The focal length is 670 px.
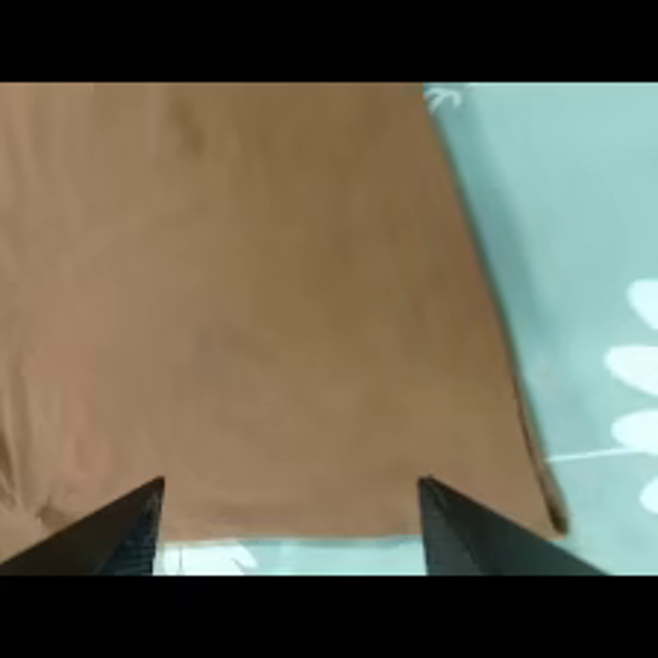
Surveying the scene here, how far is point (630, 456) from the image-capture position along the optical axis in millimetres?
204

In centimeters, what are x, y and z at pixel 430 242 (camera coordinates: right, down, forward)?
(4.7, -4.0, 21.9)

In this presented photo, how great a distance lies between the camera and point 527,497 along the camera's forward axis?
23.0cm

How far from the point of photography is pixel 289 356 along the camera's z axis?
0.263m

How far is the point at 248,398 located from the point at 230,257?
2.35 inches

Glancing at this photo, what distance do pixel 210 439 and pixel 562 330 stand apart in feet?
0.521

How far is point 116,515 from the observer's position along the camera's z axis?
0.163m

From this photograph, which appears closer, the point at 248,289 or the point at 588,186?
the point at 588,186

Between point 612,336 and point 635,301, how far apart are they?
0.012 meters

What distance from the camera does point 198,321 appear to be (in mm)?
278

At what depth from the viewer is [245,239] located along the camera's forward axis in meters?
0.254

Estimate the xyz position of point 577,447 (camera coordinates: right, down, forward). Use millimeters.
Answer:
(93, 26, 215)

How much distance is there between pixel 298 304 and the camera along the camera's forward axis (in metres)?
0.252

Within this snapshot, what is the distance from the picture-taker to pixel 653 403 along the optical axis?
19.4 centimetres

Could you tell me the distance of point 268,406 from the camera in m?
0.278

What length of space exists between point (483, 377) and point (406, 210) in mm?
61

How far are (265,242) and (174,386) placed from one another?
8.5 cm

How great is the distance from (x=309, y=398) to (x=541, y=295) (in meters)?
0.097

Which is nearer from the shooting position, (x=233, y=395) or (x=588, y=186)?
(x=588, y=186)

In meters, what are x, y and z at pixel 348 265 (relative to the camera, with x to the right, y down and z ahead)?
(0.022, -0.035, 0.237)
